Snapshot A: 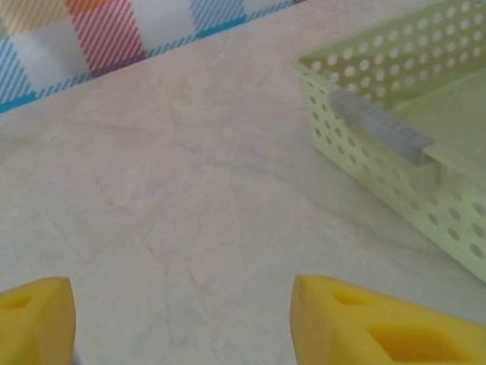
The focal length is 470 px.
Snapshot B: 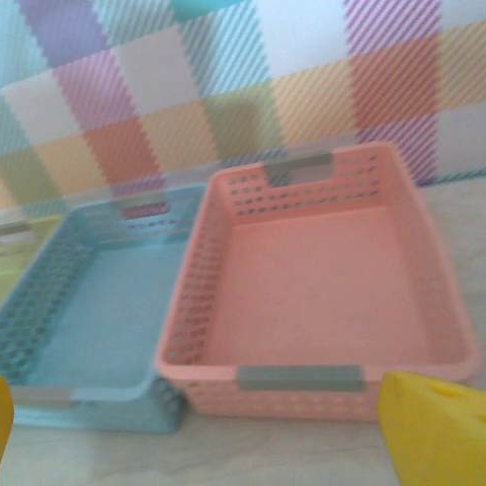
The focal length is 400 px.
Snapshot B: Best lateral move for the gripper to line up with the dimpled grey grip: right.
